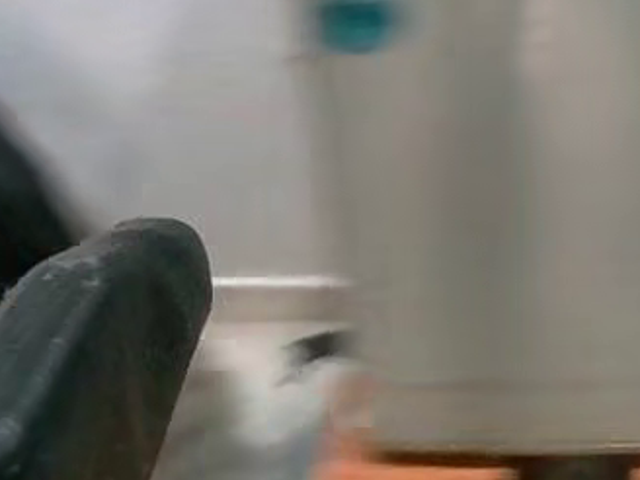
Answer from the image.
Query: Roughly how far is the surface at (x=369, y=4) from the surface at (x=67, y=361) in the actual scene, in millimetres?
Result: approximately 544 mm
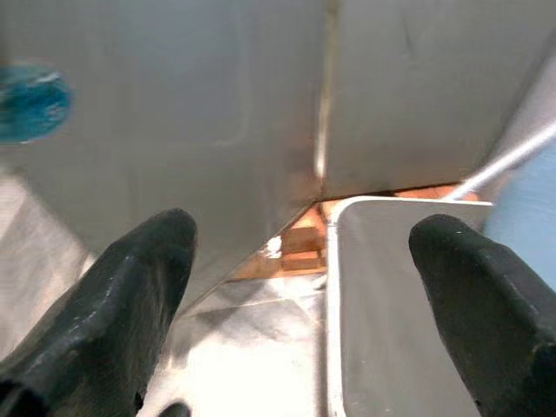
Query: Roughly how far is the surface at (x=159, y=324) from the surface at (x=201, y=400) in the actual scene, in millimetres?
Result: approximately 828 mm
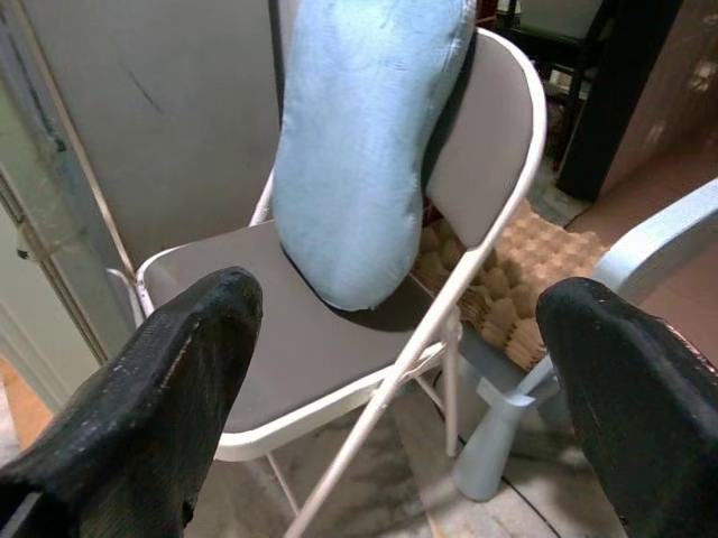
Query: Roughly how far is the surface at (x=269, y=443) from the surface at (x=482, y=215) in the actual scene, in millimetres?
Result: approximately 338 mm
